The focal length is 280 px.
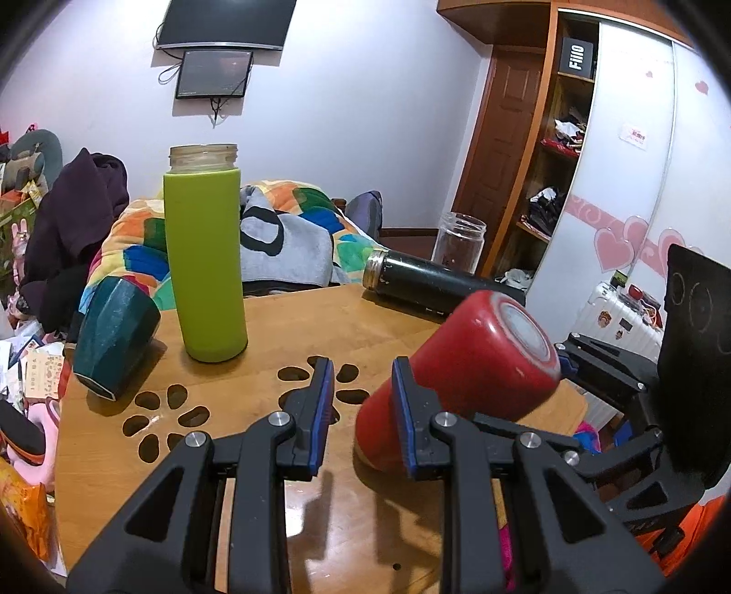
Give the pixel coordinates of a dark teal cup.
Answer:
(114, 334)

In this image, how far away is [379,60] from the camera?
140.8 centimetres

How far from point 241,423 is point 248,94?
169.2 cm

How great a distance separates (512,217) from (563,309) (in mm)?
566

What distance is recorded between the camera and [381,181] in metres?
2.02

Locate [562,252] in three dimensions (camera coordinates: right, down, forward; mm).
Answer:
(993, -216, 1162)

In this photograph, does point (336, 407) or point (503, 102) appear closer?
point (336, 407)

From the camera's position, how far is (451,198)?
2452 mm

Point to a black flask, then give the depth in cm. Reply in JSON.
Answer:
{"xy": [434, 283], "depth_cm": 33.3}

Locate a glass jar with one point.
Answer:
(462, 242)

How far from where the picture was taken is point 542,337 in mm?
110

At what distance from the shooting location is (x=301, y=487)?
145 mm

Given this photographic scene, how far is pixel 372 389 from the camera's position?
0.23 metres

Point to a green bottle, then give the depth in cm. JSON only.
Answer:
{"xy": [206, 270], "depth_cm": 18.3}

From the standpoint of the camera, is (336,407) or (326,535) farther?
(336,407)

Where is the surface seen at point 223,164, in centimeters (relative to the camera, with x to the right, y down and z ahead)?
(-9.7, -8.9, 15.8)

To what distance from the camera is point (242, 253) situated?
0.44 meters

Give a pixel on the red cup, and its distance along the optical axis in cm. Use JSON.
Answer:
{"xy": [462, 366], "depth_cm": 10.0}

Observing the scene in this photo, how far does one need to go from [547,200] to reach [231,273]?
1661mm

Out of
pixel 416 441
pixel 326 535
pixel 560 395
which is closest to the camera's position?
pixel 416 441

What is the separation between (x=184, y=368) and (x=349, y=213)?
176.3 centimetres

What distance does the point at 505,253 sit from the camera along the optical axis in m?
1.52
